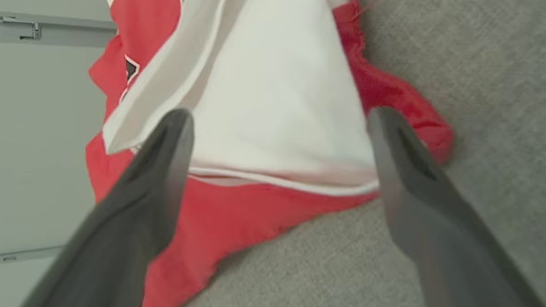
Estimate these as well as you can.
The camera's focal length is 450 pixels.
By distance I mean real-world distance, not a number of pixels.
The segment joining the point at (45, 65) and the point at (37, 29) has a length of 92 mm.
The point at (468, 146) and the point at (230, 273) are 138 mm apart.
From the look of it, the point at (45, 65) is 831 mm from the camera.
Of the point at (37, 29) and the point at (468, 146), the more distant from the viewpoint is the point at (37, 29).
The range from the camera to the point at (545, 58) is 88 mm.
